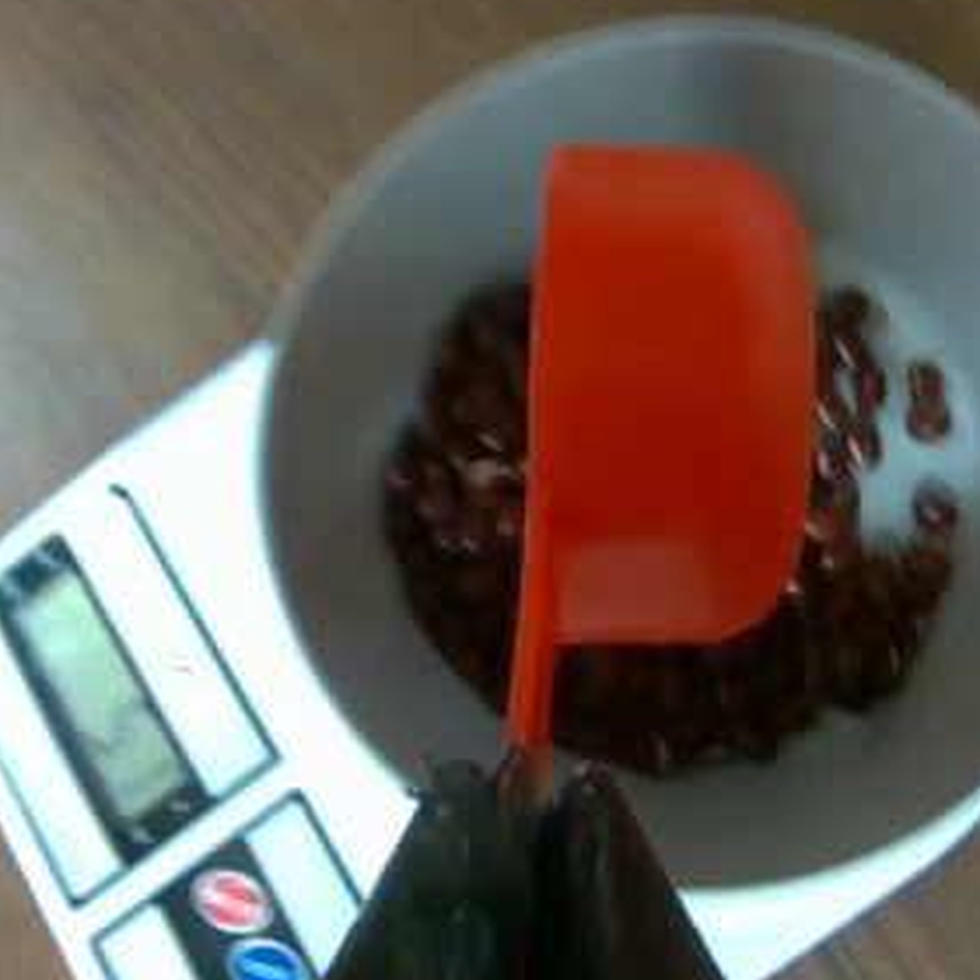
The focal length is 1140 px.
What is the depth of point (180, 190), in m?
0.27
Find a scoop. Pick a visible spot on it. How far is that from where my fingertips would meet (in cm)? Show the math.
Where the fingertips would meet: at (540, 826), depth ≈ 9.5 cm
Scoop: at (673, 334), depth ≈ 12.1 cm
Forward = object depth - fingertip depth = 12.1 - 9.5 = 2.6 cm
Right of the fingertips ≈ 1.4 cm
Down from the fingertips ≈ -4.3 cm
Total distance = √(forward² + right² + down²) = √(2.6² + 1.4² + (-4.3)²) = 5.2 cm
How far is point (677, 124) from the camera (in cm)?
17.7
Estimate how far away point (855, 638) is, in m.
0.18
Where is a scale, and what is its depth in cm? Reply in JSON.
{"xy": [197, 806], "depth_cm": 22.1}
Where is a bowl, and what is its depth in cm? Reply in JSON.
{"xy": [939, 218], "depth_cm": 17.2}
